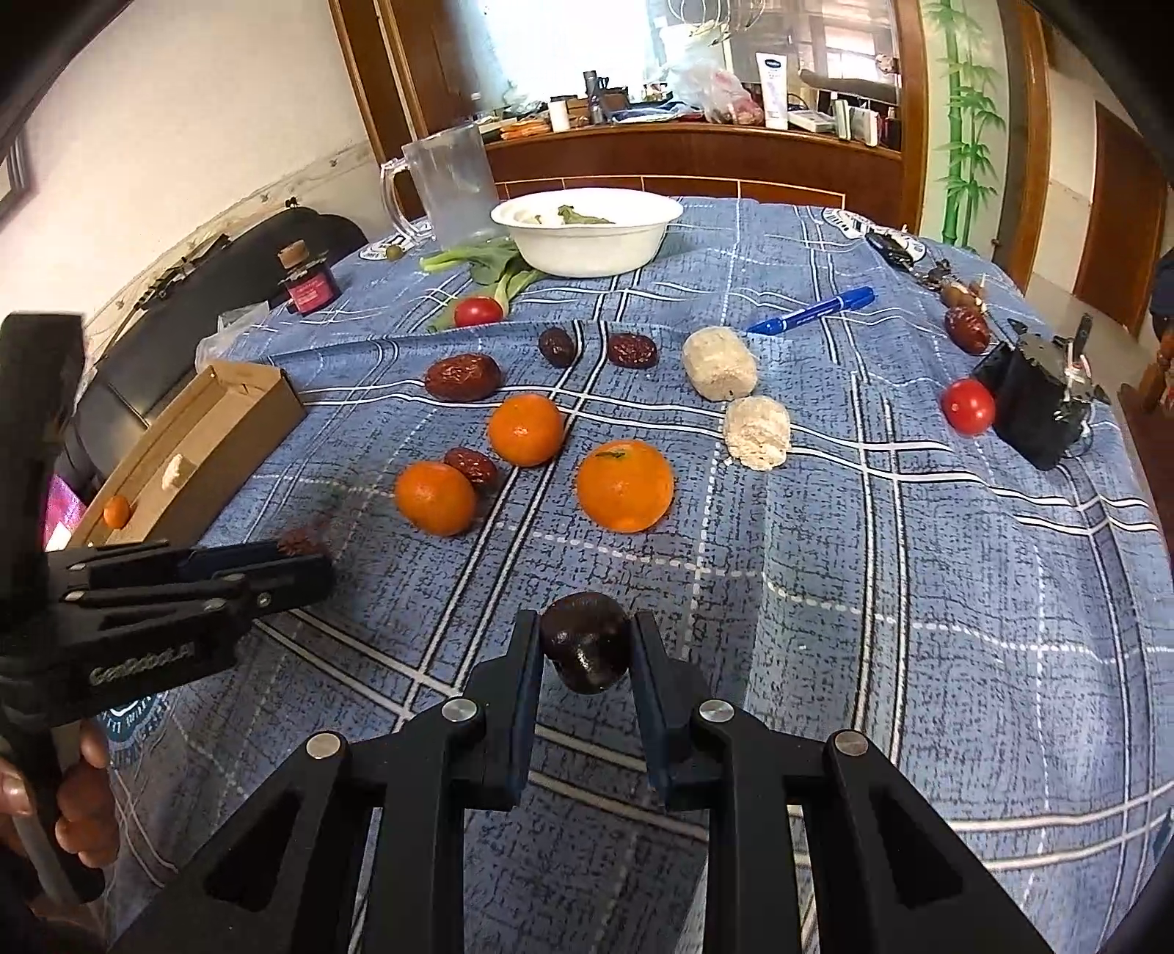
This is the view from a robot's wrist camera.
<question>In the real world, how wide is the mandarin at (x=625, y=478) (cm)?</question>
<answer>Close to 3.6cm.</answer>
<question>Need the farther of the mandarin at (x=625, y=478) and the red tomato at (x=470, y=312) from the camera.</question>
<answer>The farther one is the red tomato.</answer>
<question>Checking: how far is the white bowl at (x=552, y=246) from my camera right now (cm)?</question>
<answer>Around 28.9cm.</answer>
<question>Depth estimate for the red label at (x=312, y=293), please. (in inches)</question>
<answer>The red label at (x=312, y=293) sits about 16.3in away.</answer>
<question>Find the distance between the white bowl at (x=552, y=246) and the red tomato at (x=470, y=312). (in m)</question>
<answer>Around 0.081m.</answer>
